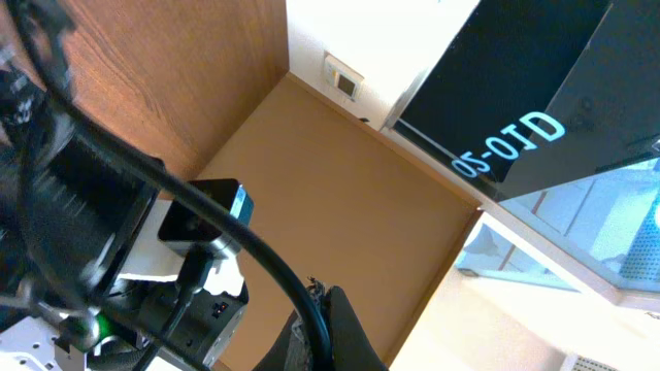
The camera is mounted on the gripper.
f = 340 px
Q1. So how far away from us is the point at (523, 225) in this picture?
A1. Roughly 1112mm.

Q2. Need the closer of the point at (447, 46) and the point at (101, 209) to the camera.
A2. The point at (101, 209) is nearer.

Q3. What's the distance from my viewpoint to the point at (265, 220)?
A3. It's roughly 1033mm from the lens.

Q4. Distance of the point at (70, 242) from the lens?
A4. 167mm, roughly.

Q5. How much farther off is the point at (521, 325) than the point at (471, 195)?
A5. It's 966mm deeper.

Q6. How much distance lies between the point at (521, 325) and the point at (447, 46), point to point?
A6. 2065mm or so.

Q7. Can you measure the point at (265, 220) to the point at (523, 225)?
A7. About 848mm.

Q8. What's the distance between the point at (471, 195) and the point at (101, 209)?
A8. 1104mm or so.

